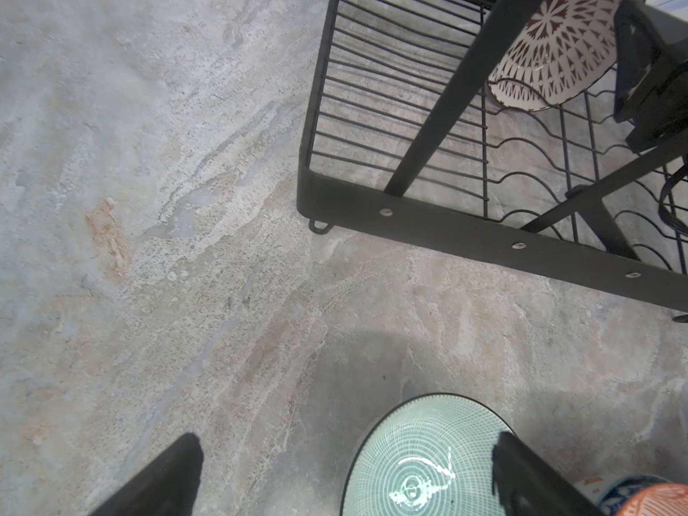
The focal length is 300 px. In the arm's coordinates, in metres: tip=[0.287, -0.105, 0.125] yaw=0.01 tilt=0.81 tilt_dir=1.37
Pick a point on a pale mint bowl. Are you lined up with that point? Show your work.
Pale mint bowl: pixel (418, 470)
Spot straight below the gripper: (307, 413)
Offset right in the picture: about 0.074 m
Offset up in the picture: about -0.034 m
Picture right, in the arm's axes = (cos(yaw), sin(yaw)) = (cos(0.01), sin(0.01)) = (1.000, 0.010)
Picture up, in the arm's axes = (-sin(yaw), cos(yaw)) = (-0.010, 1.000)
Move = offset right * picture right + offset up * picture up = 0.074 * (1.000, 0.010) + (-0.034) * (-0.010, 1.000) = (0.074, -0.033) m
Target = tip + move = (0.287, -0.105) + (0.074, -0.033) = (0.361, -0.138) m
Distance to move = sqrt(0.074^2 + (-0.033)^2) = 0.081 m
Lined up (within 0.02 m)? 0.081 >= 0.02, so no
